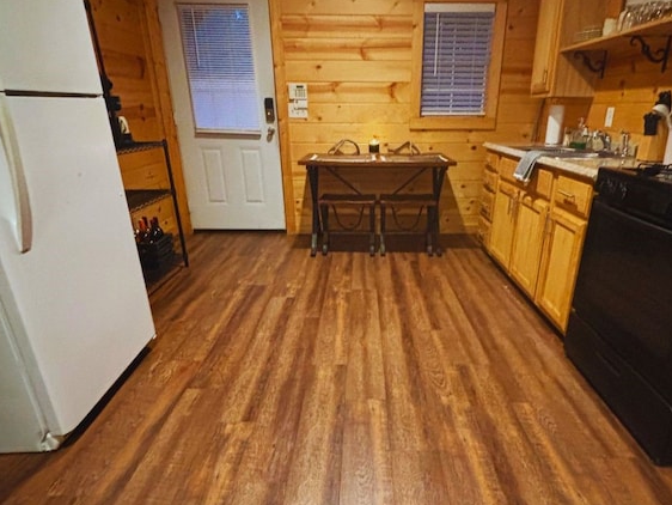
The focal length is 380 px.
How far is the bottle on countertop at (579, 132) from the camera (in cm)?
289.0
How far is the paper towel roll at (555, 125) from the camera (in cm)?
301.0
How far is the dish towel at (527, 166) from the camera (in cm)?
241.5
